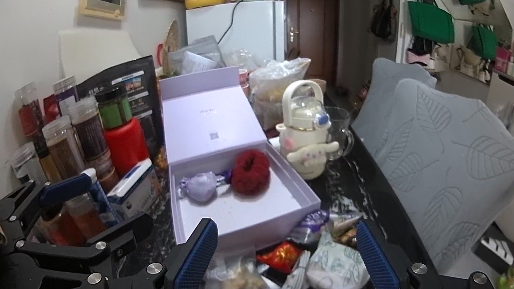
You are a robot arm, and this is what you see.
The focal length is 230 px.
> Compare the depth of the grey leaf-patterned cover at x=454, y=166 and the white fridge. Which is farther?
white fridge
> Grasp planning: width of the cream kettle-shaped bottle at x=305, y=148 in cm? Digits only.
9.9
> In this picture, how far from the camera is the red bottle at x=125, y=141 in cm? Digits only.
37.1
